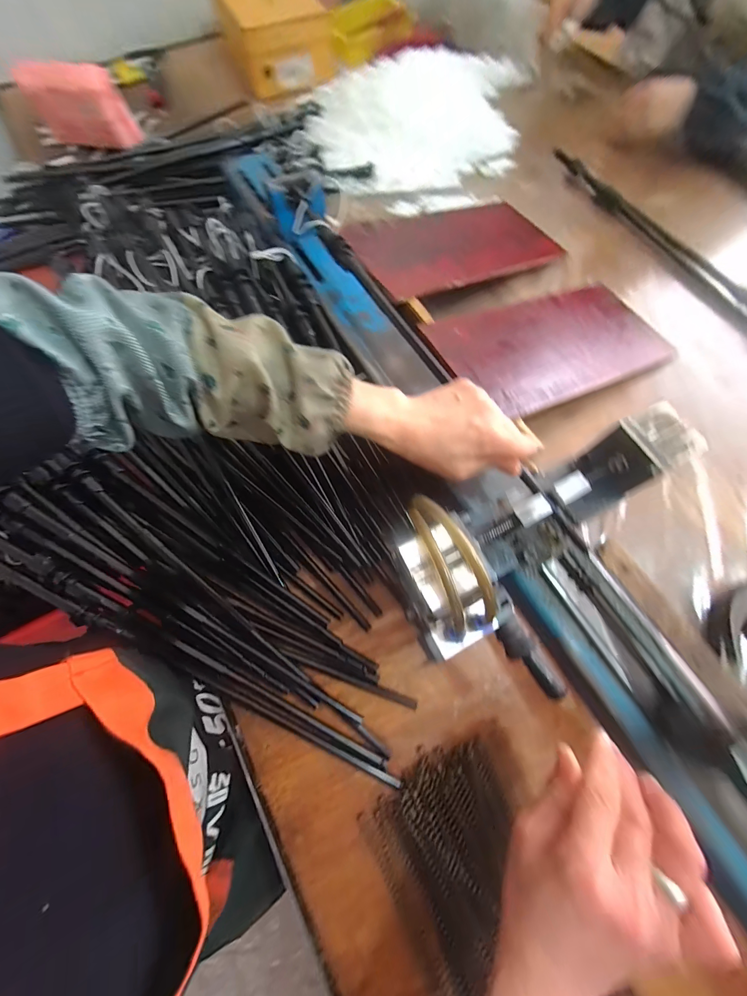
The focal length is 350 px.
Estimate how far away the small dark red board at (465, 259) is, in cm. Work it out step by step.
Edge pixels: (366, 271), (558, 244)
Real size ≈ 30.3 cm
Size in the image = √((558 - 366)² + (271 - 244)²) = 194 px
Distance from the camera = focal length × real size / size in the image = 350 × 30.3 / 194 = 54.7 cm
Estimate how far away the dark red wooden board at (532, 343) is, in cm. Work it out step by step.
Edge pixels: (421, 327), (674, 356)
Real size ≈ 33.8 cm
Size in the image = √((674 - 421)² + (356 - 327)²) = 255 px
Distance from the camera = focal length × real size / size in the image = 350 × 33.8 / 255 = 46.4 cm
